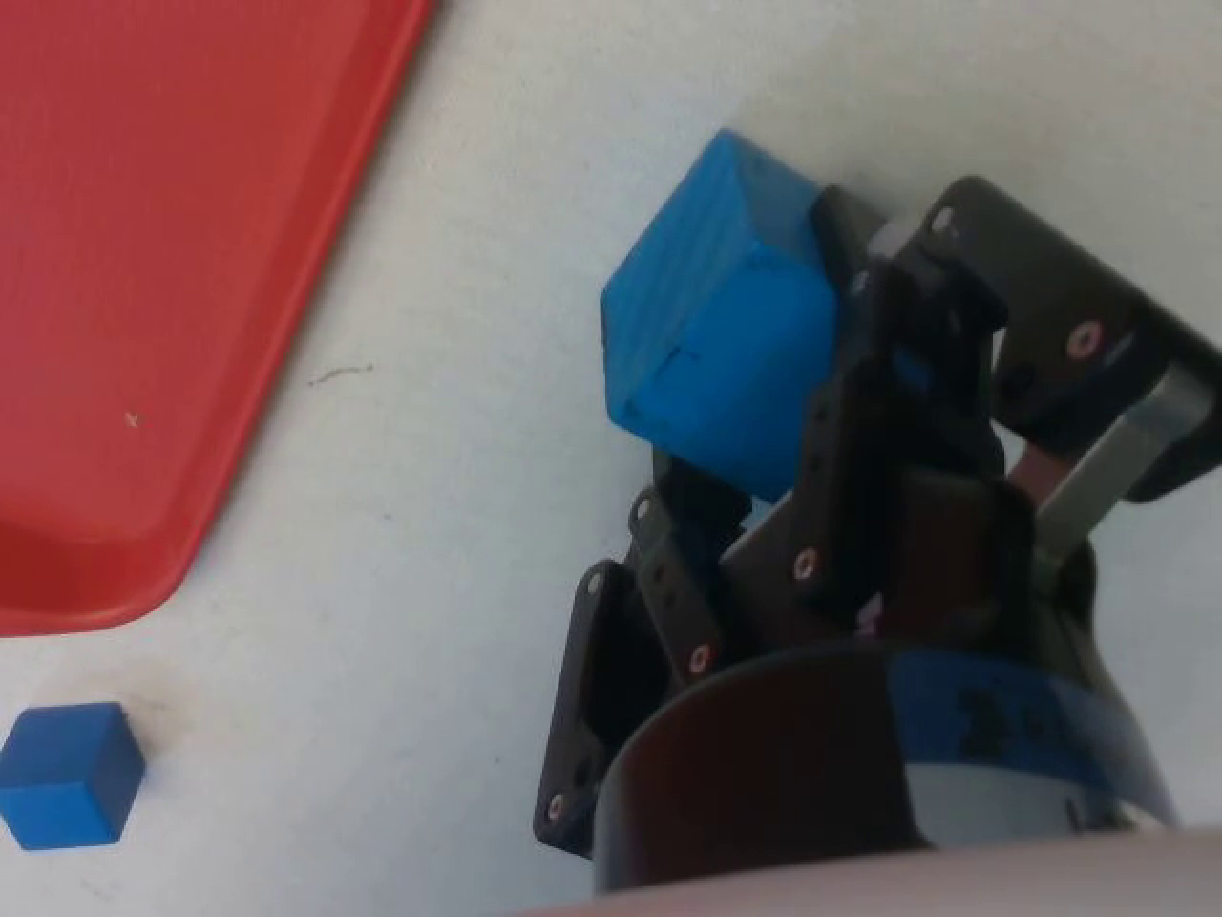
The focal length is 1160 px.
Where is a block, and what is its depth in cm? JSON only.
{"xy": [69, 759], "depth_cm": 32.0}
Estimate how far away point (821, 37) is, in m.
0.232
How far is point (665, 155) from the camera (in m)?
0.245
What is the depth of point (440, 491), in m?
0.296
